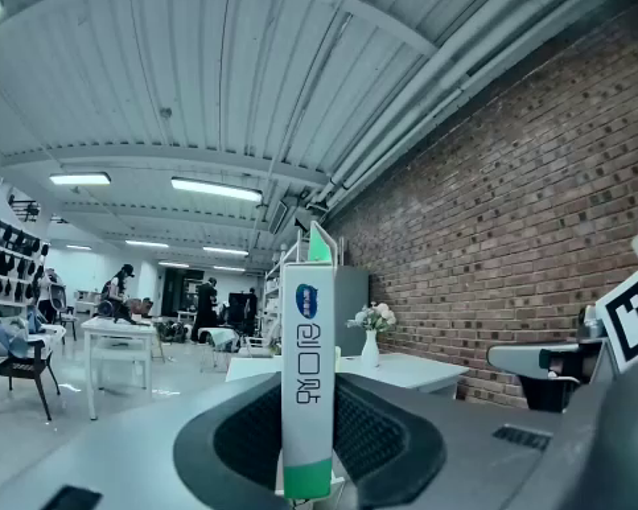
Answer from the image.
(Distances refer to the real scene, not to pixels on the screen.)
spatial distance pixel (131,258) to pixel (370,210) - 5319 millimetres
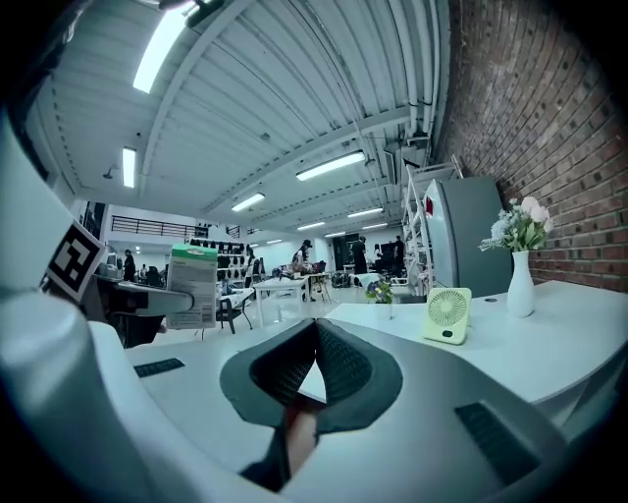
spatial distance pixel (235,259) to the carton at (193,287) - 4709 millimetres
